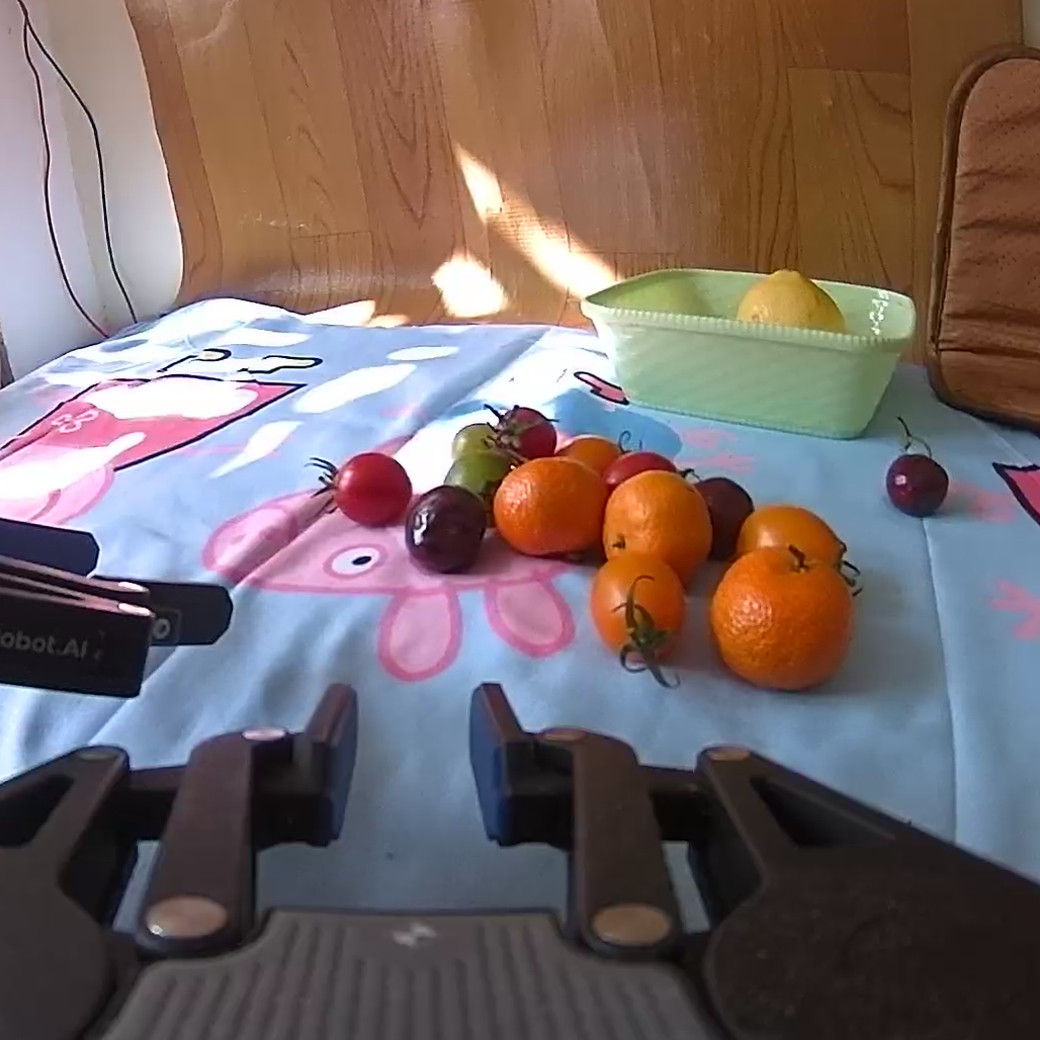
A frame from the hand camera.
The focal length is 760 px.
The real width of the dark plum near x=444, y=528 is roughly 2.8 cm.
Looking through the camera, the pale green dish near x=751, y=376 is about 31.9 cm away.
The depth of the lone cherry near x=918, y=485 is 23.9 cm.
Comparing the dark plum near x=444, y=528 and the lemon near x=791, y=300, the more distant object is the lemon.
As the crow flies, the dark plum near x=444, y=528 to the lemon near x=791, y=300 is 25.4 cm.
